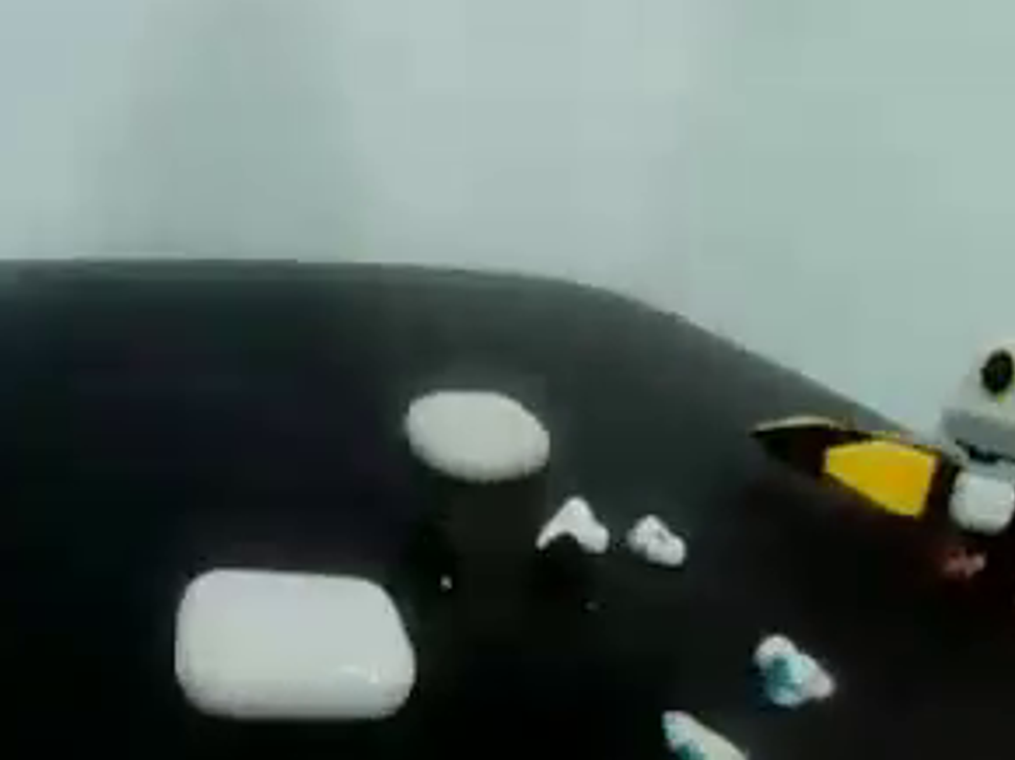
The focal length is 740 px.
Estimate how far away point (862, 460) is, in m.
0.269
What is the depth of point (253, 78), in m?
0.485
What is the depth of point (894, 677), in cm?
25.6
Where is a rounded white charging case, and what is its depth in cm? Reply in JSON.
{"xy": [295, 642], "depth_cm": 16.4}
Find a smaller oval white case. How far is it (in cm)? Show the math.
Position in the image: (474, 432)
Edge pixels: (407, 436), (547, 436)
Size in the image = 547 - 407 = 140 px
Physical size ~ 6.2 cm
Distance from the camera = focal length * physical size / size in the image = 740 * 6.2 / 140 = 32.8 cm
